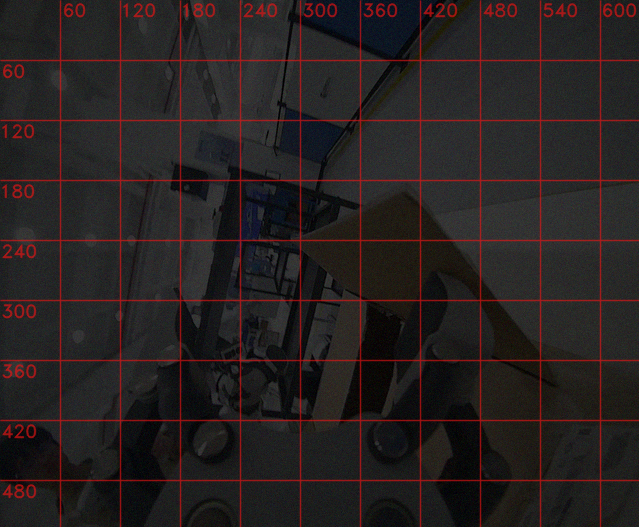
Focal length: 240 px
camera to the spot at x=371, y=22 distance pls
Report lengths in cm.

From the viewpoint of this photo, the spot at x=371, y=22 is 179 cm away.

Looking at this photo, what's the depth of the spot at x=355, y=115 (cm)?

The distance from the camera to the spot at x=355, y=115 is 292 cm.

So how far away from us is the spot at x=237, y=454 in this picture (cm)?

The spot at x=237, y=454 has a depth from the camera of 5 cm.

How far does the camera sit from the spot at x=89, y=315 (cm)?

Relative to the camera, the spot at x=89, y=315 sits at a depth of 403 cm.

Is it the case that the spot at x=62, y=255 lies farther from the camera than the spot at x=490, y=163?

Yes

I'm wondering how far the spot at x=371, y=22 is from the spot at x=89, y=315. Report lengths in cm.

Between the spot at x=89, y=315 and the spot at x=371, y=22, the distance is 565 cm.

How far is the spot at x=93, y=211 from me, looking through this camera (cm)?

The picture puts the spot at x=93, y=211 at a depth of 383 cm.

